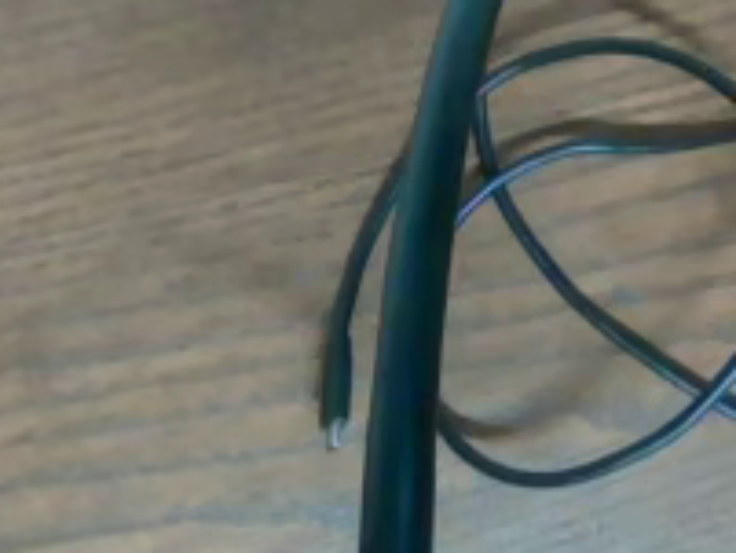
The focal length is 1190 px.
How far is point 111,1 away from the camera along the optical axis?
13.90 inches

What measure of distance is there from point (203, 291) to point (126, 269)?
0.92 inches

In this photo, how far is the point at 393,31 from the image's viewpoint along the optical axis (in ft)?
1.153

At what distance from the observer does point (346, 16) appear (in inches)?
13.86

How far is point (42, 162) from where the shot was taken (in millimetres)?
348

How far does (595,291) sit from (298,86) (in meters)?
0.105

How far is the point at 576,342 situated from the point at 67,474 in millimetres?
149

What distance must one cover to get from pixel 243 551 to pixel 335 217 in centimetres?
9.7

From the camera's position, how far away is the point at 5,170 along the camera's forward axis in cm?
34.8

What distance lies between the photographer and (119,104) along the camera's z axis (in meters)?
0.350

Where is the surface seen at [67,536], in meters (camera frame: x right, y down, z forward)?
(-0.084, 0.073, 0.336)

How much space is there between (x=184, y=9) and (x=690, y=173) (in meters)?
0.157

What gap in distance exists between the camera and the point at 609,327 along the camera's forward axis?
1.116ft

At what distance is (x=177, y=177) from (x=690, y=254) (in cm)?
15.0

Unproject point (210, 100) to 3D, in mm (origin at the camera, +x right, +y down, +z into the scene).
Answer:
(-46, -52, 349)

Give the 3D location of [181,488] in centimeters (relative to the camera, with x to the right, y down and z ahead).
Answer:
(-5.3, 5.9, 33.8)

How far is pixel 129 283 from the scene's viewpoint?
0.344 m

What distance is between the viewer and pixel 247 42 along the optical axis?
351 mm
